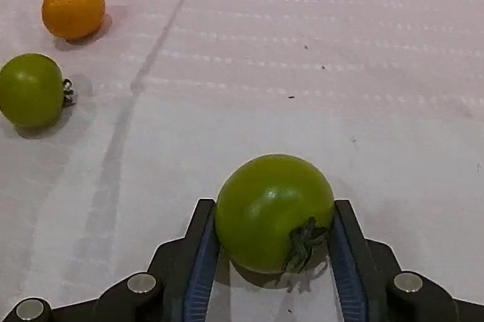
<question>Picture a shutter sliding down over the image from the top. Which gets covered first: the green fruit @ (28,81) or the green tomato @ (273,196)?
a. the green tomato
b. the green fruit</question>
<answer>b. the green fruit</answer>
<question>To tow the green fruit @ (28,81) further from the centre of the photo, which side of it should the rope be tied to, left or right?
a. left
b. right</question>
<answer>a. left</answer>
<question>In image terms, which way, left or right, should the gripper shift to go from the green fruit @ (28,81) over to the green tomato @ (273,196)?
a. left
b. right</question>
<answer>b. right</answer>
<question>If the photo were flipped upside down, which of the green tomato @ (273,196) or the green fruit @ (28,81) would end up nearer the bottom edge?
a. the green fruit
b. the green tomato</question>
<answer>a. the green fruit</answer>
